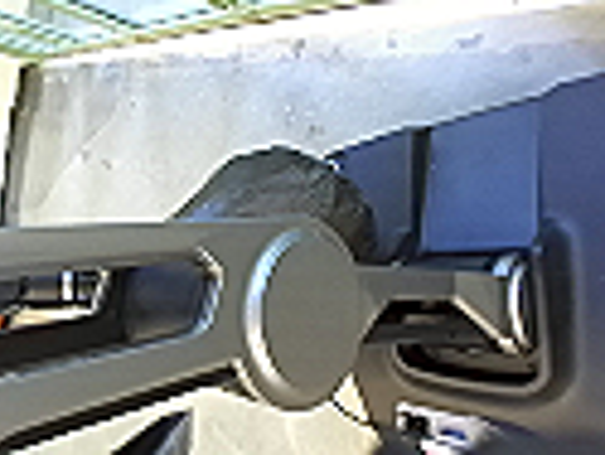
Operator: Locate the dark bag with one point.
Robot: (283, 196)
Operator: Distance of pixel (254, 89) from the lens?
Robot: ~1.460 m
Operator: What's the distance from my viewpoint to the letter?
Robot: I can't find the letter in this picture.
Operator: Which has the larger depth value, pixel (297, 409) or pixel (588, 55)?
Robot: pixel (588, 55)
